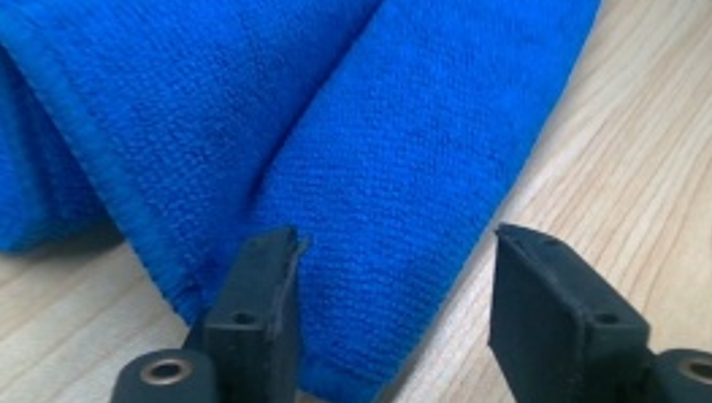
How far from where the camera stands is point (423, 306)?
0.116m

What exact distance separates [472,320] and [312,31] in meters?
0.078

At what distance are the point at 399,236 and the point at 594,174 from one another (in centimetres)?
7.2

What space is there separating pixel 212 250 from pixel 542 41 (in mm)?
112

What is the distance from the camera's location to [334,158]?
0.133 meters

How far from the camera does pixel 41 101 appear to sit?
106mm

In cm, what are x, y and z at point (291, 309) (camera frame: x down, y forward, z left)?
(1.6, 8.3, 0.9)

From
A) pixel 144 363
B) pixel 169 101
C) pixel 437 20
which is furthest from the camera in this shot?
pixel 437 20

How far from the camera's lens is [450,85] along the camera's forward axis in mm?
148

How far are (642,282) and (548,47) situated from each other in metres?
0.068

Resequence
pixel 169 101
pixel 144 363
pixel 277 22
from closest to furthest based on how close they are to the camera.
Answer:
1. pixel 144 363
2. pixel 169 101
3. pixel 277 22

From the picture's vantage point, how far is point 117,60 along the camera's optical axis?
0.110 metres

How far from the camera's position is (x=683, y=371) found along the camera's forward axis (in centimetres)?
6.6

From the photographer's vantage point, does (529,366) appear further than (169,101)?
No

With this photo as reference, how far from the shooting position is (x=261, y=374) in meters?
0.068

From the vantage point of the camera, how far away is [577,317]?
72 mm

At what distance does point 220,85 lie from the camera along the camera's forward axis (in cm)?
12.3

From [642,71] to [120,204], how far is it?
6.52 inches

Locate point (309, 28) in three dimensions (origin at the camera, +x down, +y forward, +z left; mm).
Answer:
(-41, 144, 11)

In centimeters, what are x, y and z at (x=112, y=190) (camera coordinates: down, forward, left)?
(-0.2, 10.2, 4.3)

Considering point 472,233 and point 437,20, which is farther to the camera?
point 437,20

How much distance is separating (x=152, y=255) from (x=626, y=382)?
73 millimetres

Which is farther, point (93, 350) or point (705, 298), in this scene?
point (705, 298)
